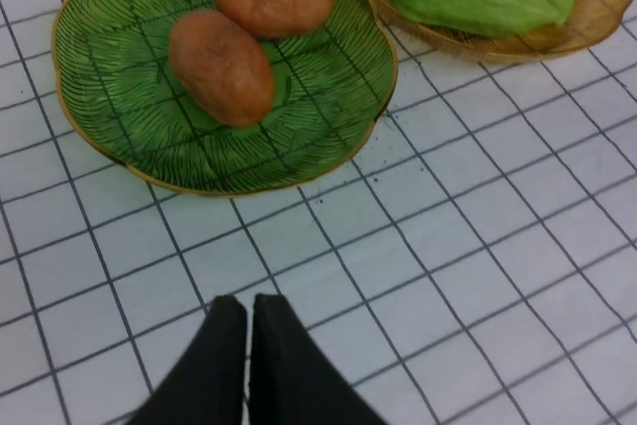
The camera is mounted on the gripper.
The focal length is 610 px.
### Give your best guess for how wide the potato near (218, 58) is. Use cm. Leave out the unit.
5.8

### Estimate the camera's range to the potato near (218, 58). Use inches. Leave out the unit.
15.9

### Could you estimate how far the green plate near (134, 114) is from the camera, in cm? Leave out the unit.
45.2

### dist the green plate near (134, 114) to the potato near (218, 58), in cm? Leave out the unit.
8.6

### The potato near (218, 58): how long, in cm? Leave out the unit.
8.8

